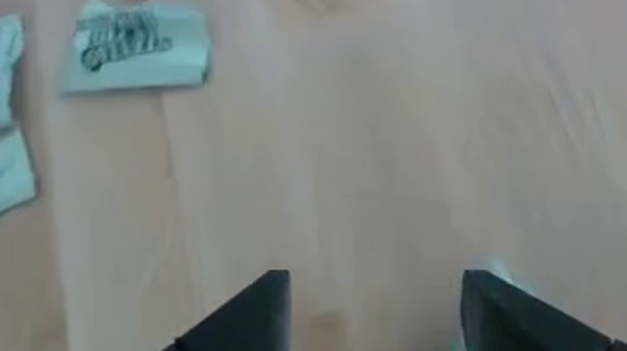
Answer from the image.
Along where the gripper points, the separation between its tips and the green packet at (138, 44) is 10.8 cm.
In the wrist camera view, aligning the jaws with the green packet at (138, 44) takes a move of 7.8 cm left and 3.7 cm up.
